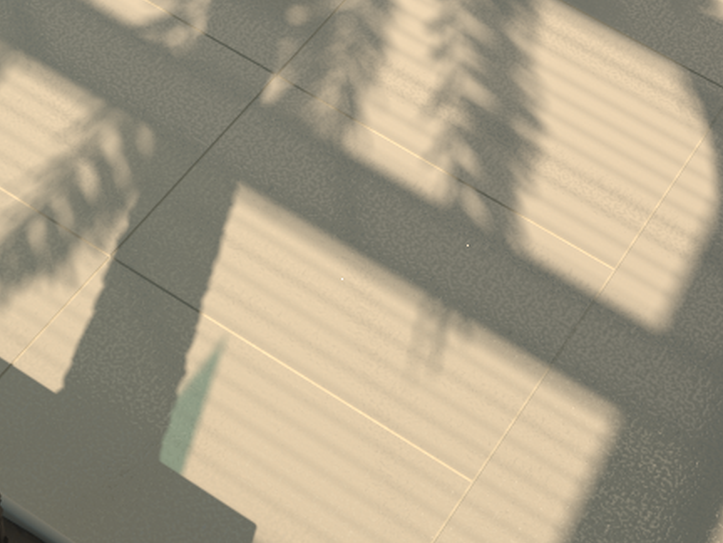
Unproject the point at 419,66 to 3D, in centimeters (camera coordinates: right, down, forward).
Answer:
(17, -61, 447)

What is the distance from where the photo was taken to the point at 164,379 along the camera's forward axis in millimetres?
3713

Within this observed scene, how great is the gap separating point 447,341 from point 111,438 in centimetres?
94

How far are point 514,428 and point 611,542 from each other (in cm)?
38

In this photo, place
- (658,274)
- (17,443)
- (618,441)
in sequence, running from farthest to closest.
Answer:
(658,274)
(618,441)
(17,443)

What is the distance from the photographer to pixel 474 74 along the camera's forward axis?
4.49 metres

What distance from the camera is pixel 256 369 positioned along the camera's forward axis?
3.77m

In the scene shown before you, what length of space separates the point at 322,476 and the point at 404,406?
307 mm

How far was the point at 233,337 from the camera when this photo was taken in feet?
12.5

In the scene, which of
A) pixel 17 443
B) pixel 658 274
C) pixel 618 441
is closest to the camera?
pixel 17 443

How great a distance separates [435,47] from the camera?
452 cm

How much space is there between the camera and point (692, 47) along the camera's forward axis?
4.69 meters

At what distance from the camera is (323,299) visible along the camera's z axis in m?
3.93

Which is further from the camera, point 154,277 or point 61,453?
point 154,277

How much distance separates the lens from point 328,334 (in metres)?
3.87

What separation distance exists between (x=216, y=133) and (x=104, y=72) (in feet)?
1.26

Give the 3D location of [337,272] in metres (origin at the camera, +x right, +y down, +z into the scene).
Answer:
(-0.07, 0.01, 3.99)

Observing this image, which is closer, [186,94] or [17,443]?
[17,443]

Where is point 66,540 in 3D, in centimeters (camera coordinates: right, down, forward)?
(-57, 51, 273)

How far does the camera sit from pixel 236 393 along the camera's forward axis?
3725 mm

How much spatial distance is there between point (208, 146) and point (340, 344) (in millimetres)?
733

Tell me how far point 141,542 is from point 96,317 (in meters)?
0.65

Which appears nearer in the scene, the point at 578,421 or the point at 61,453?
the point at 61,453
